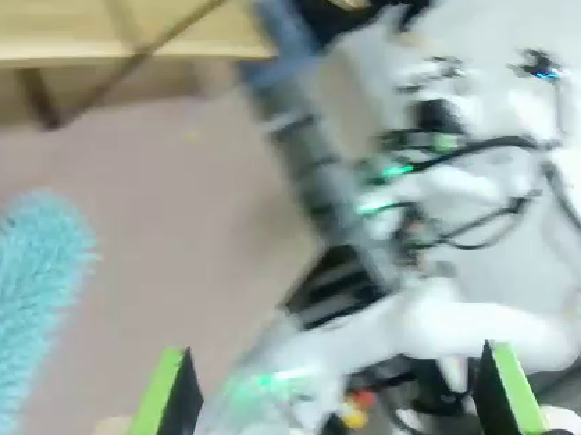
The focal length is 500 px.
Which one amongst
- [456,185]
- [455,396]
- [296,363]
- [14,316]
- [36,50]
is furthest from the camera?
[455,396]

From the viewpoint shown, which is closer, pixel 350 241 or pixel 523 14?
pixel 350 241

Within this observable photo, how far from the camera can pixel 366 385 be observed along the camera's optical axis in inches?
44.47

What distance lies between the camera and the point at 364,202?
210.7cm

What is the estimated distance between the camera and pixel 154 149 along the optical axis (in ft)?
2.476

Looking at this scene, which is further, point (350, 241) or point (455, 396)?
point (455, 396)

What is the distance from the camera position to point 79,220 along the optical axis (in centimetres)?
56.9

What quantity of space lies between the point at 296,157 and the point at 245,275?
2790 mm

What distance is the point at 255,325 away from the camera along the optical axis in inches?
31.56

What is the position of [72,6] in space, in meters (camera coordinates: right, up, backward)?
(-0.217, 0.205, -0.435)

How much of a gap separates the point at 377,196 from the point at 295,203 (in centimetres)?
101.4

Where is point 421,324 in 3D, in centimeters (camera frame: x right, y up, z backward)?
(23.8, -19.6, -88.5)

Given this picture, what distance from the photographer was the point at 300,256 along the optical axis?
1058 millimetres

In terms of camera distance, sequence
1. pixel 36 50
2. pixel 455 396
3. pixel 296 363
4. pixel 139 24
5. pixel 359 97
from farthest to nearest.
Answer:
pixel 359 97
pixel 455 396
pixel 296 363
pixel 139 24
pixel 36 50

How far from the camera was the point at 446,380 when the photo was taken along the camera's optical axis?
89.53 inches

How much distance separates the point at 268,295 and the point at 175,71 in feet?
1.453

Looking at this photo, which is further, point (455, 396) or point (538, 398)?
point (538, 398)

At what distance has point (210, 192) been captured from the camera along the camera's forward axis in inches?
33.38

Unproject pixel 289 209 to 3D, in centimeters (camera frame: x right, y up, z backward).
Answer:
(-0.2, 1.8, -109.6)

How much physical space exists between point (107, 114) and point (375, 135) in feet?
6.839

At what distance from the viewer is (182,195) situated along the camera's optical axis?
776 millimetres

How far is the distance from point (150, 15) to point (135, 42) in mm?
67

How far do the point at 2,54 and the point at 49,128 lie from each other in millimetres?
248
